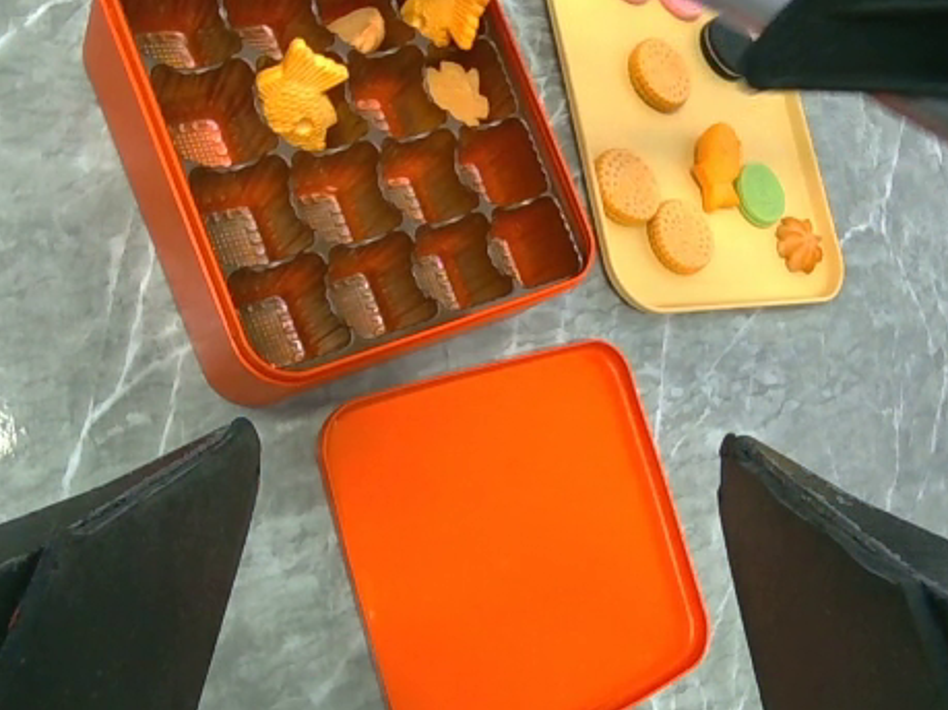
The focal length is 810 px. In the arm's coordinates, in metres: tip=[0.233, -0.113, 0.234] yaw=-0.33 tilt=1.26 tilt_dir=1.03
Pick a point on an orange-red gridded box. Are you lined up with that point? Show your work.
Orange-red gridded box: pixel (104, 81)
Spot straight below the gripper: (210, 536)
Gap right in the image ~ -0.071 m
Gap up in the image ~ 0.177 m
Image right, in the arm's axes = (cos(yaw), sin(yaw)) = (cos(-0.33), sin(-0.33)) = (0.946, -0.324)
Image up, in the arm's axes = (-sin(yaw), cos(yaw)) = (0.324, 0.946)
Move = gap right * image right + gap up * image up = -0.071 * (0.946, -0.324) + 0.177 * (0.324, 0.946) = (-0.010, 0.190) m
Target = tip + move = (0.233, -0.113) + (-0.010, 0.190) = (0.223, 0.077) m
Length of the move = sqrt((-0.010)**2 + 0.190**2) = 0.190 m
Lined up (within 0.02 m)? 0.190 >= 0.02, so no
